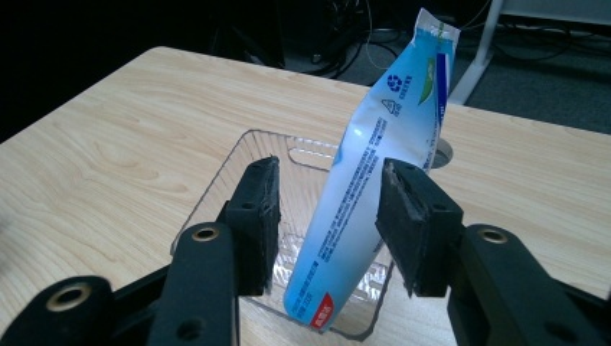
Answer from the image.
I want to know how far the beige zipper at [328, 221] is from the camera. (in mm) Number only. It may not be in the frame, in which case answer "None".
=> None
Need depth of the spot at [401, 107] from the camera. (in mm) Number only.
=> 120
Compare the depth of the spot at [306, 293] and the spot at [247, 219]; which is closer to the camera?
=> spot at [247, 219]
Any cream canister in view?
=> No
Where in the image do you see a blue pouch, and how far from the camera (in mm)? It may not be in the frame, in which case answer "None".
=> [373, 179], 142 mm
